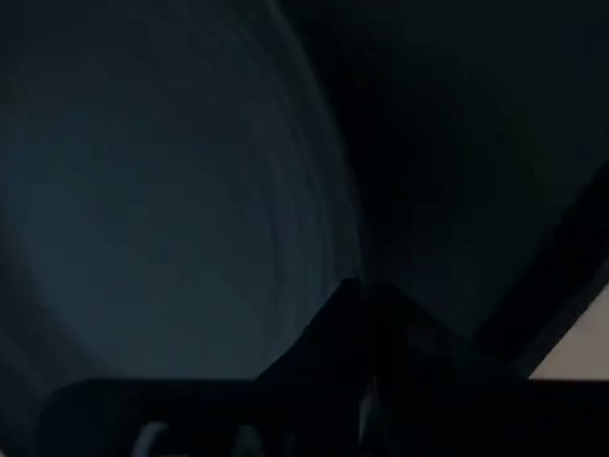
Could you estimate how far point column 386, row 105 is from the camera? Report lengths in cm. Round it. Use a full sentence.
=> The distance between the lens and point column 386, row 105 is 18 centimeters.
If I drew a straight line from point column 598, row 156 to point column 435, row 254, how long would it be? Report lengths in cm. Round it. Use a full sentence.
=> Between point column 598, row 156 and point column 435, row 254, the distance is 8 centimeters.
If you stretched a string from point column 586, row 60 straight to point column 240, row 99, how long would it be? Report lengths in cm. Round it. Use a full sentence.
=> distance from point column 586, row 60 to point column 240, row 99 is roughly 13 centimeters
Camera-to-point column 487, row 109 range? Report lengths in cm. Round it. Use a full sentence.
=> The camera is separated from point column 487, row 109 by 17 centimeters.
